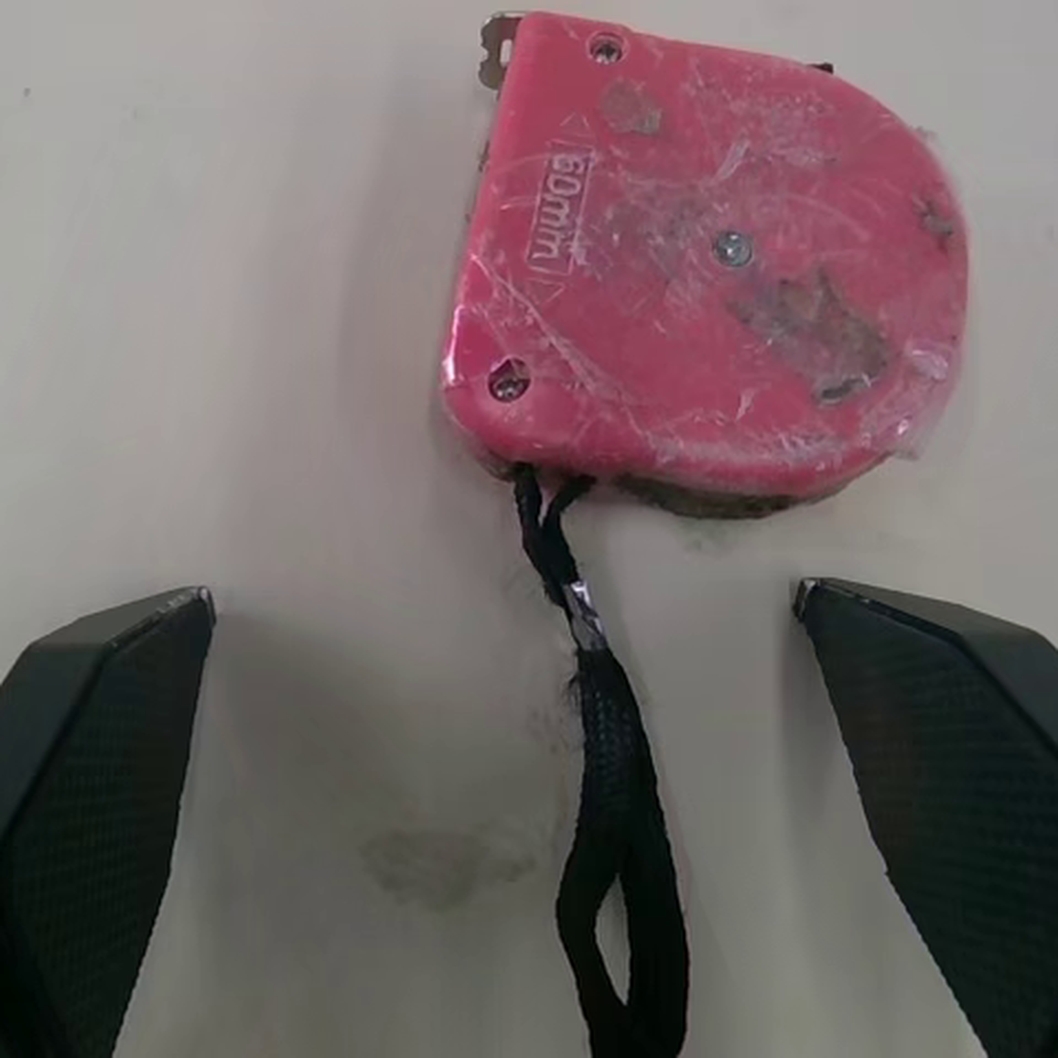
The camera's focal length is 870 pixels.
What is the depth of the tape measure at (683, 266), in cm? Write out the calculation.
Actual span ≈ 5.8 cm
Edge pixels: (470, 228), (964, 316)
Span in the image = √((964 - 470)² + (316 - 228)²) = 502 px
Distance = focal length · actual span / span in the image = 870 · 5.8 / 502 = 10.1 cm
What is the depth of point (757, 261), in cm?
10.1
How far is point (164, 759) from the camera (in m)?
0.083
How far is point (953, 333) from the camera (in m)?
0.098
